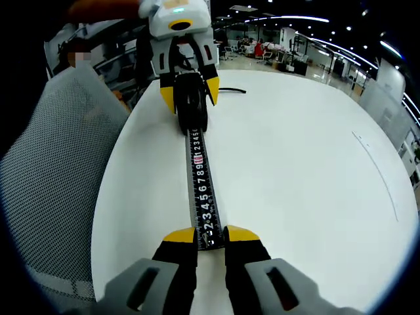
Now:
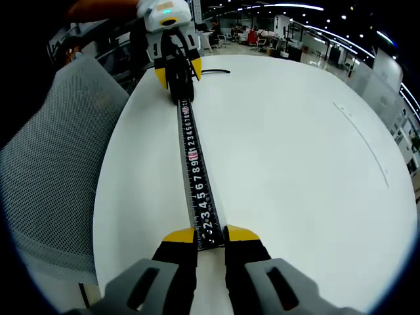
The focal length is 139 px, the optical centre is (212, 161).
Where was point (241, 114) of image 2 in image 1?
[264, 153]
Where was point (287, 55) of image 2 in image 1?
[292, 69]
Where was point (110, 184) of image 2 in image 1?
[108, 232]
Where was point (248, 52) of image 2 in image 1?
[254, 65]
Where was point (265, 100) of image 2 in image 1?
[288, 132]
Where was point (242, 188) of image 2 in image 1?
hidden
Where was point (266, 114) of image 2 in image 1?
[291, 153]
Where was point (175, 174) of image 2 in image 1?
hidden
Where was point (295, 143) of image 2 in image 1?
[321, 191]
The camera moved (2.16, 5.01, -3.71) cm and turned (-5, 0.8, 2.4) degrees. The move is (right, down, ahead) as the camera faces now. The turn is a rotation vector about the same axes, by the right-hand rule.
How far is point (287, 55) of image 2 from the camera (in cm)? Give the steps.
Match in image 1: (292, 69)
Lens distortion: too large to triangulate
Depth by eye ≈ 281.7 cm
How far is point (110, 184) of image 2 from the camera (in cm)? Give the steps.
Match in image 1: (108, 232)
Lens distortion: too large to triangulate
Depth by eye ≈ 16.1 cm
